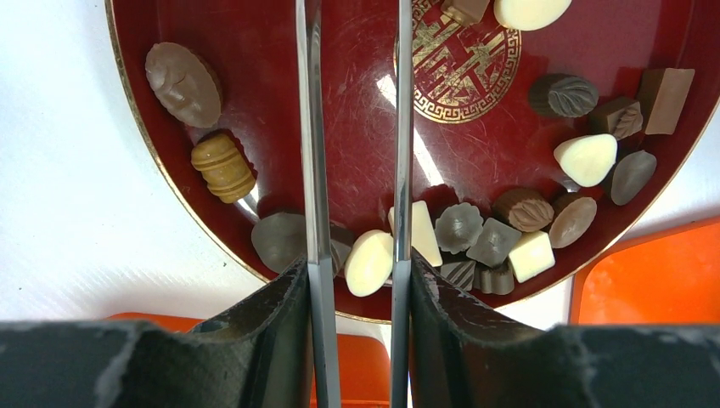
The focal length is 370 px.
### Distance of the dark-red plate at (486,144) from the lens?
Looks like 20.8 centimeters.

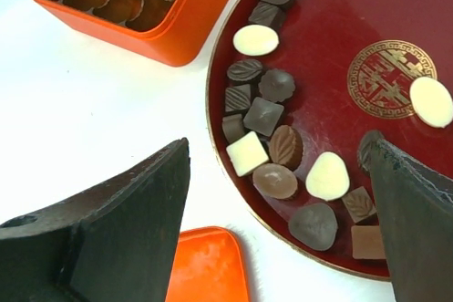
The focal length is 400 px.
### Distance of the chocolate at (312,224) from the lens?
Looks like 27.5 centimeters.

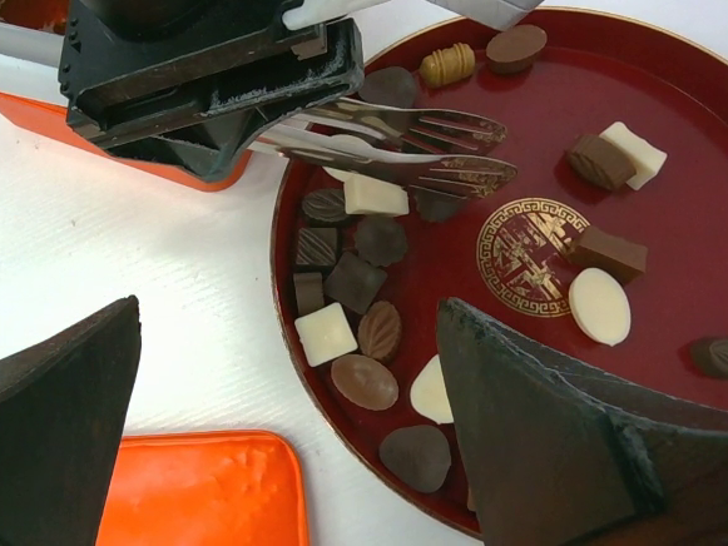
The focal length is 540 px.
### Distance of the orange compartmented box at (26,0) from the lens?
Looks like 35.6 centimeters.

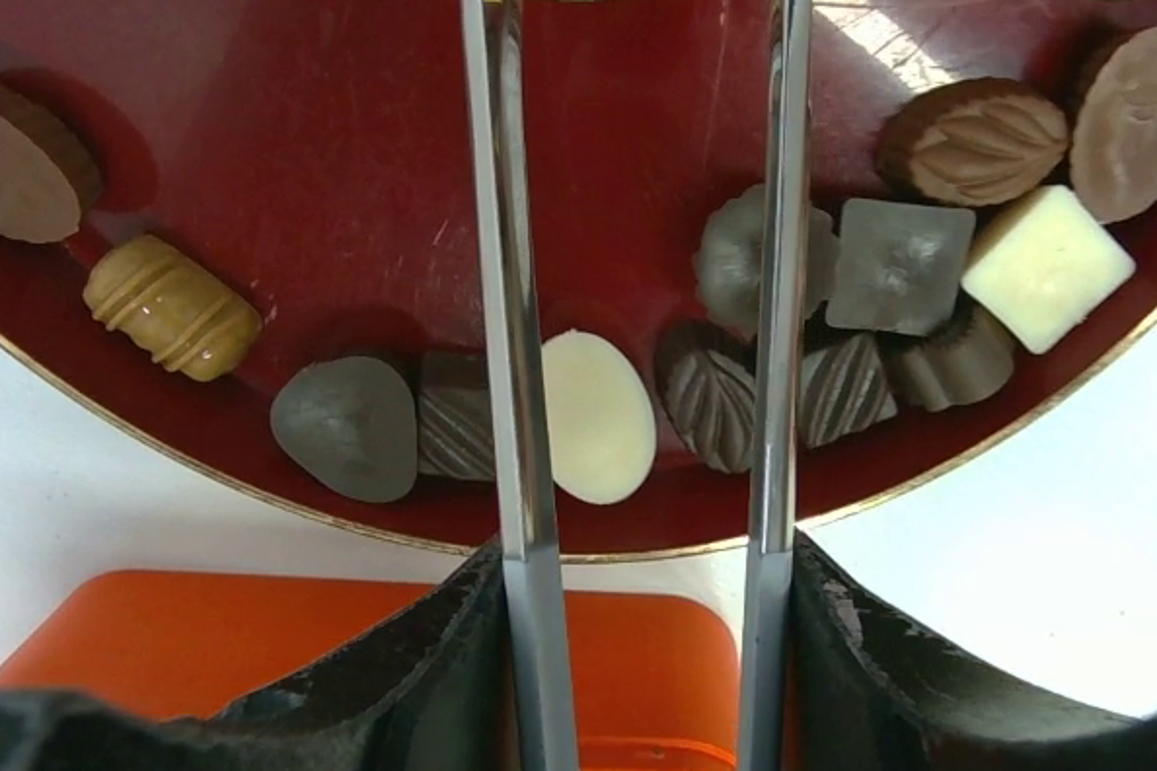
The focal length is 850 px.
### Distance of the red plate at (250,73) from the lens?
Looks like 16.7 centimeters.

